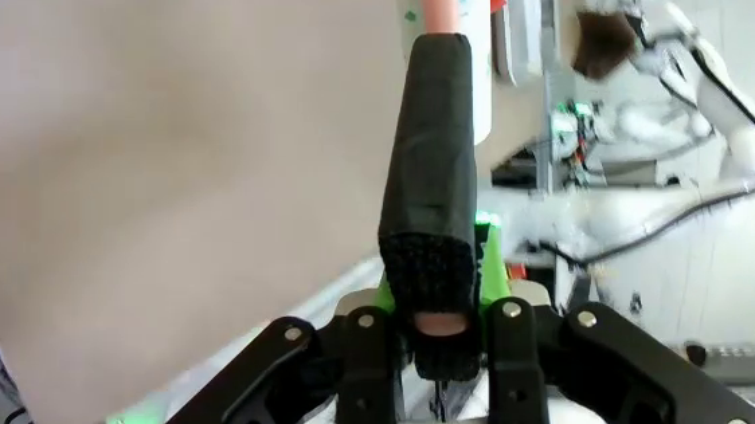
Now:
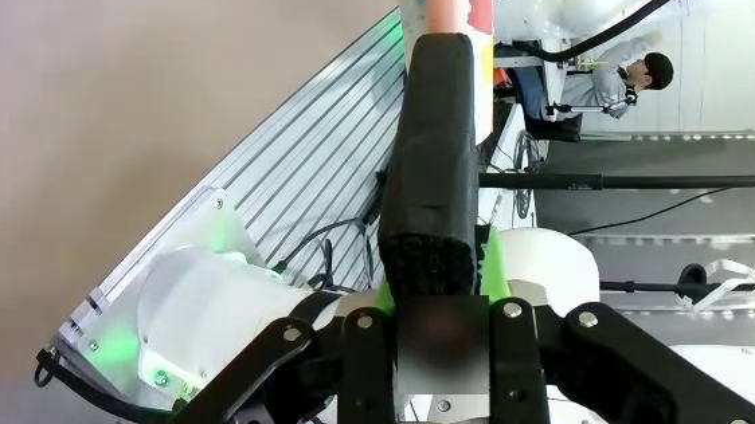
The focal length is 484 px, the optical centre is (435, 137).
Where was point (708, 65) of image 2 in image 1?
[713, 278]
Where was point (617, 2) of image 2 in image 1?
[640, 216]
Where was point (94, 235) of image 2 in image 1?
[191, 336]
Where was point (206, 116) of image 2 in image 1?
[300, 260]
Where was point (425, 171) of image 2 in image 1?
on the gripper
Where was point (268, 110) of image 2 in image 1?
[344, 268]
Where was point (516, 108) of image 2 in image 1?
hidden
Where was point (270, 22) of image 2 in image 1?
[362, 192]
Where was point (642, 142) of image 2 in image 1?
hidden
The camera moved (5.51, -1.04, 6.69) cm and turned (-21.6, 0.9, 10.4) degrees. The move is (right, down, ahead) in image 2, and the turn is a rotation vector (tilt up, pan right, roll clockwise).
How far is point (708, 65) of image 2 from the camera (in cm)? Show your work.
Match in image 1: (713, 278)
Lens distortion: too large to triangulate
Depth by eye ≈ 385.4 cm
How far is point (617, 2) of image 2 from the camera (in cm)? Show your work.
Match in image 1: (640, 216)
Lens distortion: too large to triangulate
Depth by eye ≈ 87.7 cm
